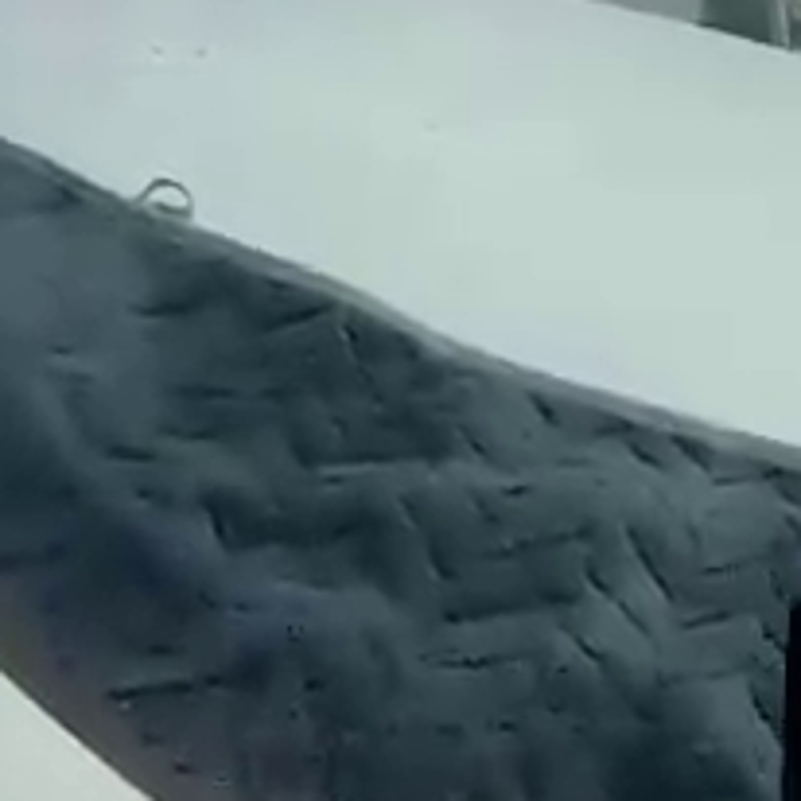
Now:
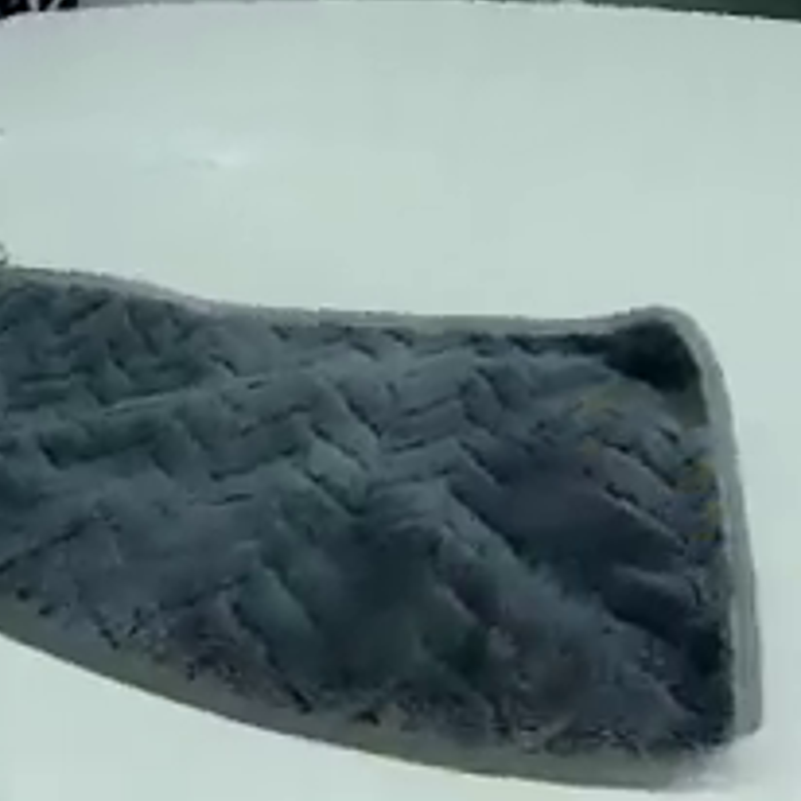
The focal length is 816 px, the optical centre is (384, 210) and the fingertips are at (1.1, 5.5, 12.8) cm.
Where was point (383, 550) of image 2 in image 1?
[672, 780]
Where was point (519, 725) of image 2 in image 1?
out of view
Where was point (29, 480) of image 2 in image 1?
[182, 556]
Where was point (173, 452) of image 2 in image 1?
[397, 567]
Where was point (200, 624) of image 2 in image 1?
out of view
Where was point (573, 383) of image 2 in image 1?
out of view
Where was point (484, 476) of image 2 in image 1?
[781, 677]
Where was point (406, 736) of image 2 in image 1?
out of view
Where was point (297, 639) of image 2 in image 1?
out of view
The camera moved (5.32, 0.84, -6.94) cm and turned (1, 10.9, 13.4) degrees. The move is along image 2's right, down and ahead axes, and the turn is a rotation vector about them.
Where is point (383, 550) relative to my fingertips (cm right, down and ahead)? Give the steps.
Match in image 1: (672, 780)
Lens distortion: too large to triangulate
Estimated depth ≈ 19.3 cm
Right of the camera ≈ 0.0 cm
Down from the camera ≈ 8.5 cm
Offset = (right, down, depth) − fingertips = (0.0, 8.5, 19.3) − (1.1, 5.5, 12.8) = (-1.1, 3.0, 6.5) cm
Between the fingers? no
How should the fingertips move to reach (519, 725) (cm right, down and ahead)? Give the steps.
Match in image 1: out of view, so can't triangulate
Estimated depth ≈ 15.3 cm
Right of the camera ≈ 3.0 cm
Down from the camera ≈ 11.4 cm
Offset = (right, down, depth) − fingertips = (3.0, 11.4, 15.3) − (1.1, 5.5, 12.8) = (1.9, 5.9, 2.5) cm
Between the fingers? no
